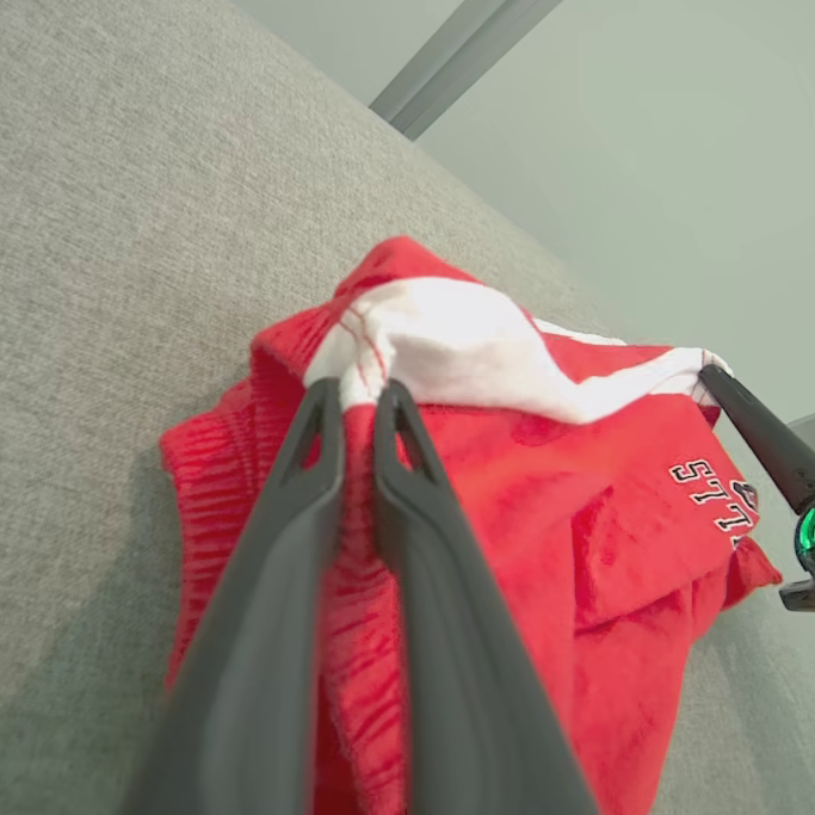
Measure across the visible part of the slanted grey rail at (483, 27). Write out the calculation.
Actual span: about 6.8 cm
Edges: (461, 3), (507, 52)
Span in the image = sqrt((507 - 461)^2 + (52 - 3)^2) = 67 px
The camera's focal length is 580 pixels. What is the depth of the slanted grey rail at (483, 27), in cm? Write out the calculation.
Depth = focal length * actual span / span in the image = 580 * 6.8 / 67 = 58.9 cm
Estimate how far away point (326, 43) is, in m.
0.57
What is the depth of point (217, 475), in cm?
12.4
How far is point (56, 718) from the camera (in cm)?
9.8
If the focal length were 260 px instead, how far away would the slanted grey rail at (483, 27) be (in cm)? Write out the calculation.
Depth = focal length * actual span / span in the image = 260 * 6.8 / 67 = 26.4 cm
